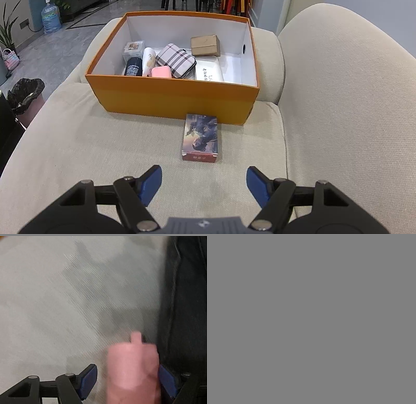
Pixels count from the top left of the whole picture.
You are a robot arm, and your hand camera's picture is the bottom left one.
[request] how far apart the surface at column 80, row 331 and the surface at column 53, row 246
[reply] 0.155 m
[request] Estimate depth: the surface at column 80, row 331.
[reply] 0.180 m
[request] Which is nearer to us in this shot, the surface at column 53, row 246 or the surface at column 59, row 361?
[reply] the surface at column 59, row 361
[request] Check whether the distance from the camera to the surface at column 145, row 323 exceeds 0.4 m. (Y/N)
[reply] N
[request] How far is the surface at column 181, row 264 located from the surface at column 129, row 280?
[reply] 0.075 m
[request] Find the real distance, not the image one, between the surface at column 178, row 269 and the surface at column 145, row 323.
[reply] 0.071 m
